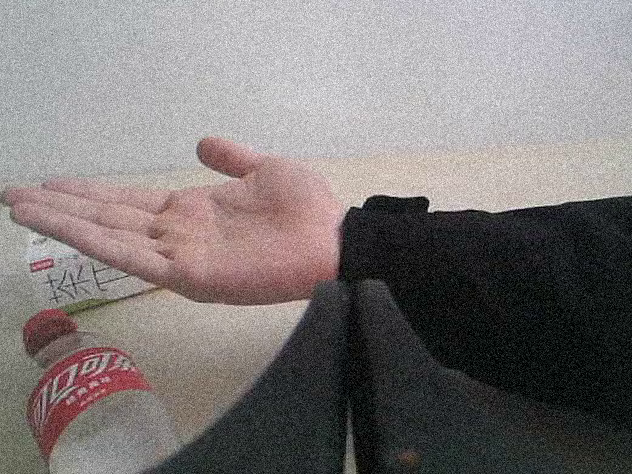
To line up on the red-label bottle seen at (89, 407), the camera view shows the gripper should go down.
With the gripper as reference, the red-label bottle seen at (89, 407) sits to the left.
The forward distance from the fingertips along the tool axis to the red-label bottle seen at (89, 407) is 0.15 m.
